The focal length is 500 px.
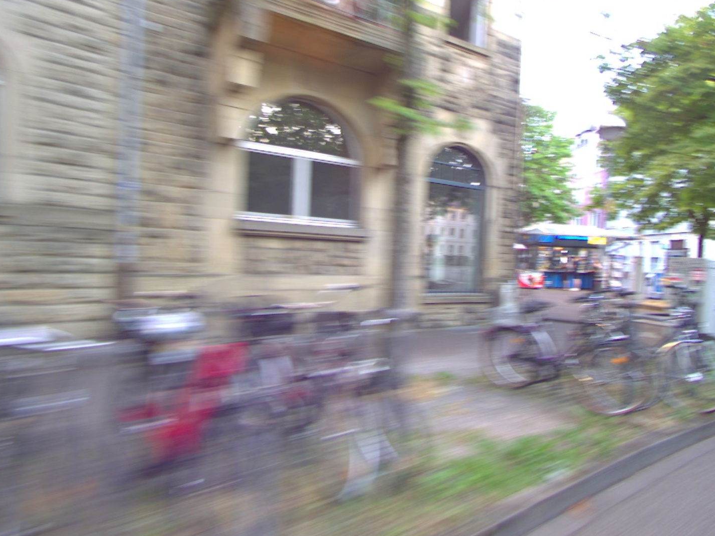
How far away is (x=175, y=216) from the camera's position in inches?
271

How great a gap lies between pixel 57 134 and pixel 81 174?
0.50 metres

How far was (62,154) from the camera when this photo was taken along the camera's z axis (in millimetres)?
5968

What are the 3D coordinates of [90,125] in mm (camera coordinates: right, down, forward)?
(-3296, -1695, 6204)

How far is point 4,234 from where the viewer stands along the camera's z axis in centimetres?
560

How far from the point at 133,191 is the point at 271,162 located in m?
4.59

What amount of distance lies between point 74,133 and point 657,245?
5024 centimetres

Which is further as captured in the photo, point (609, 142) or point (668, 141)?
point (609, 142)

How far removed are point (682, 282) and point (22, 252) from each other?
7.32 meters

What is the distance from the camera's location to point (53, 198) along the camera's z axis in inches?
234

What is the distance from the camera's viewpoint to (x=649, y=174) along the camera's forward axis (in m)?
16.1

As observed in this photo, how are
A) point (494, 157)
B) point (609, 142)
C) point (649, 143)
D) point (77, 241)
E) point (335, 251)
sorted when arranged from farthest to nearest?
point (609, 142), point (649, 143), point (494, 157), point (335, 251), point (77, 241)

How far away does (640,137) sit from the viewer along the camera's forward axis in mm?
10753

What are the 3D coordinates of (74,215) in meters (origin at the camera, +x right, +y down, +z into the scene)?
(-3.42, -0.62, 6.07)

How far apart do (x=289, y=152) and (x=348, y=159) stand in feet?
3.56

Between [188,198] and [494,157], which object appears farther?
[494,157]

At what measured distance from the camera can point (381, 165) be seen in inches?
333

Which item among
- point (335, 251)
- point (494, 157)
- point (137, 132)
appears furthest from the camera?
point (494, 157)

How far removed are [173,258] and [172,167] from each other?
119cm

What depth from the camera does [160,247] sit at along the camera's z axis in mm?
6807

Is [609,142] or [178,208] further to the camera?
[609,142]

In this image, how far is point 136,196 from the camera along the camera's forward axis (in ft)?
21.7

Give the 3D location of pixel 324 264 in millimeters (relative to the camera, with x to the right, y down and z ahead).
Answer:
(-539, -49, 8138)
